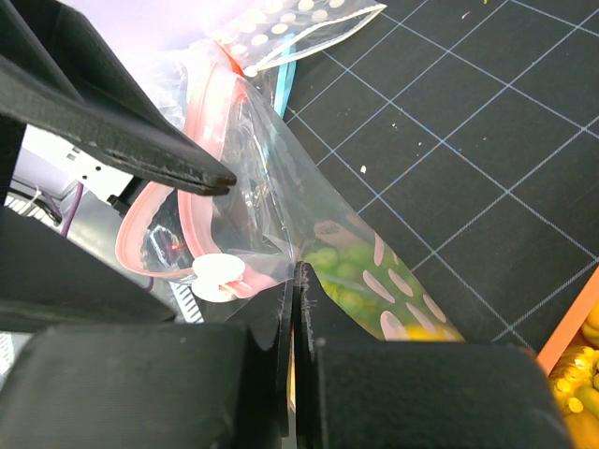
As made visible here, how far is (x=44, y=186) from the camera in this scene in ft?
2.405

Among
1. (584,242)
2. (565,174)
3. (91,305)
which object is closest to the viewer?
(91,305)

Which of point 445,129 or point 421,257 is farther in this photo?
point 445,129

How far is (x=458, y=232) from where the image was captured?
1.389 feet

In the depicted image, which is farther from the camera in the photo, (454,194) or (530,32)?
(530,32)

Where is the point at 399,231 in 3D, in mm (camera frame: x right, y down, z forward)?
(121, 9, 452)

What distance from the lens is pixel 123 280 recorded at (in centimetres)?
11.2

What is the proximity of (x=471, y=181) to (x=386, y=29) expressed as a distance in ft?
0.990

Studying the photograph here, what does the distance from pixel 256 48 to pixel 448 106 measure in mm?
325

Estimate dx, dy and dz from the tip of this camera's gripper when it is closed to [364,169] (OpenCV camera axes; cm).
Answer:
(9.0, -9.3, 35.4)

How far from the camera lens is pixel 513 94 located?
455mm

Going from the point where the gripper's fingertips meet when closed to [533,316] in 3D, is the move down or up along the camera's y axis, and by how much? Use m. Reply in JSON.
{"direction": "down", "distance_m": 0.075}

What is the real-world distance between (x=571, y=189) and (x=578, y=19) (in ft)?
0.772

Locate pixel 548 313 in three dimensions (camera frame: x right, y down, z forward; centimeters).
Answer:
(24.6, 8.9, 36.0)

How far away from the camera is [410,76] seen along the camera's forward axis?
52.8 centimetres

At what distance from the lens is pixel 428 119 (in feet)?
1.613

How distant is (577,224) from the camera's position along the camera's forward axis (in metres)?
0.377

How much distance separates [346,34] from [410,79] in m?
0.154

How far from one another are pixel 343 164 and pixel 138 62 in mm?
435

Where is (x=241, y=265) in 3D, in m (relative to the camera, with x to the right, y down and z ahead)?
(-0.019, 0.013, 0.115)

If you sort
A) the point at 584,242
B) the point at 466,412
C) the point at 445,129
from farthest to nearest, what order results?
the point at 445,129
the point at 584,242
the point at 466,412

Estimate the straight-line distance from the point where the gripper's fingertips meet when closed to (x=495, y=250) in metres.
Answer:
0.332

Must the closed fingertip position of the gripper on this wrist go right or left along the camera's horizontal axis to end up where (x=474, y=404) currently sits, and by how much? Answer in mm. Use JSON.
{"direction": "right", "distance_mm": 17}

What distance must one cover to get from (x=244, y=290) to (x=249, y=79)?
52.6 centimetres

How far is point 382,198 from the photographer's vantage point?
1.566 ft

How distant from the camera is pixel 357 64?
0.577 m

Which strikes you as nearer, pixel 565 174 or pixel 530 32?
pixel 565 174
